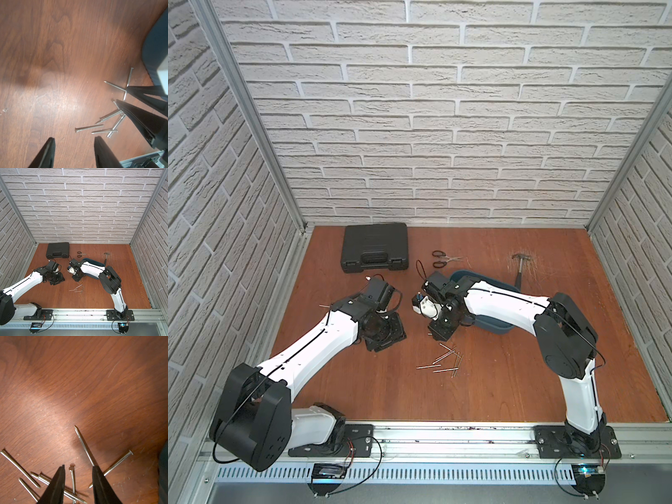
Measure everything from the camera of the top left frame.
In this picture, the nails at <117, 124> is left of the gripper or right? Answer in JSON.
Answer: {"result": "right"}
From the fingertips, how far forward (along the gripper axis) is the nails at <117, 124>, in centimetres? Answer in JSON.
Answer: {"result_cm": 11.2}
